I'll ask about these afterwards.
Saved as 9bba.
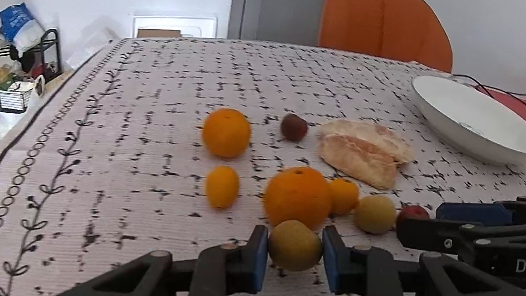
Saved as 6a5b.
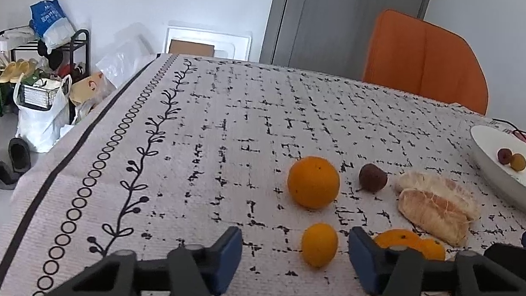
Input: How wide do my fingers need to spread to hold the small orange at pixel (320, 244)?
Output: 0.9 in.
